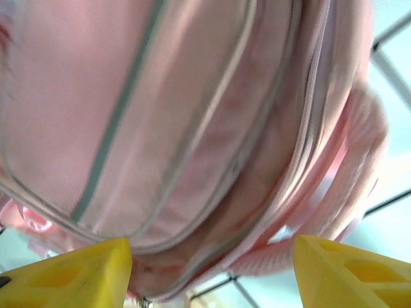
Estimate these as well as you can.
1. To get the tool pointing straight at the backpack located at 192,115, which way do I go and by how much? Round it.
Left: 0 inches; up: 1 inch.
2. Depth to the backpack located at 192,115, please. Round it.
~6 inches.
